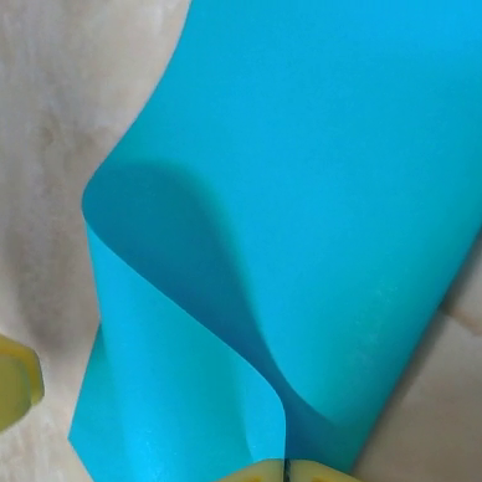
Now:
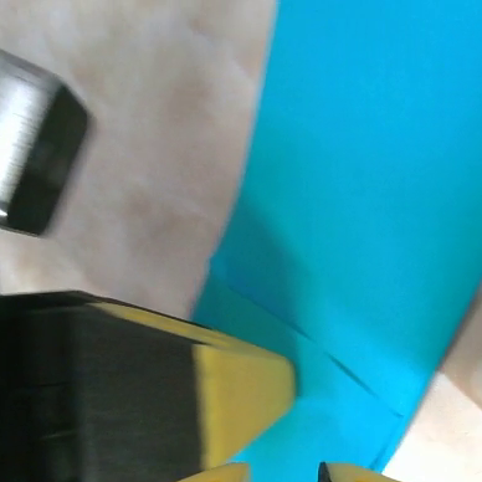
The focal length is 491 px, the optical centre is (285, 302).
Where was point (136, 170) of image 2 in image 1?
[45, 92]
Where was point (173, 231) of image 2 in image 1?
[83, 156]
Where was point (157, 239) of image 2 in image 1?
[69, 169]
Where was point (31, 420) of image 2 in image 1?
out of view
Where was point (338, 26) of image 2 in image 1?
out of view
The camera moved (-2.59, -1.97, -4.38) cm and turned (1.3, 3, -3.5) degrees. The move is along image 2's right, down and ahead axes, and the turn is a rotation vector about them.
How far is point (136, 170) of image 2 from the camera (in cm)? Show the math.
Same point in image 1: (45, 92)
Lens distortion: small
Corrected for the turn = (45, 92) rotated by (-1.3, -3, 3.5) degrees = (28, 84)
Disparity in x = 28 - 136 = -108 px
Pixels from centre = 28 - 285 = -257 px
Depth = (focal length * move right - pixels from centre * move ahead) / disparity = (491 * (-2.59) - (-257) * (-4.38)) / (-108) = (-1271.69 - 1125.66) / (-108) = -2397.35 / (-108) = 22.2 cm
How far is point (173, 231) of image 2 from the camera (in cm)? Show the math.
Same point in image 1: (83, 156)
Lens distortion: small
Corrected for the turn = (83, 156) rotated by (-1.3, -3, 3.5) degrees = (63, 152)
Disparity in x = 63 - 173 = -110 px
Pixels from centre = 63 - 285 = -222 px
Depth = (focal length * move right - pixels from centre * move ahead) / disparity = (491 * (-2.59) - (-222) * (-4.38)) / (-110) = (-1271.69 - 972.36) / (-110) = -2244.05 / (-110) = 20.4 cm
